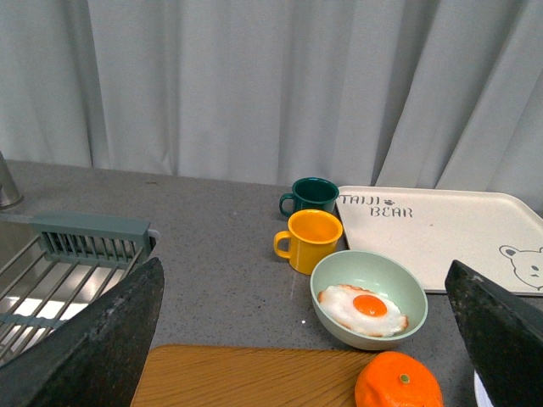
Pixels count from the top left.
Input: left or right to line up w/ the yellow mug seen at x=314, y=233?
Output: Right.
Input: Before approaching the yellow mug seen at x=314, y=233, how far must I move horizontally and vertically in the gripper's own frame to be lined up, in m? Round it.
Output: Right by 0.06 meters, then down by 0.22 meters.
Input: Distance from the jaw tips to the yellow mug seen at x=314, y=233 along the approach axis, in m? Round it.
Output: Approx. 0.34 meters.
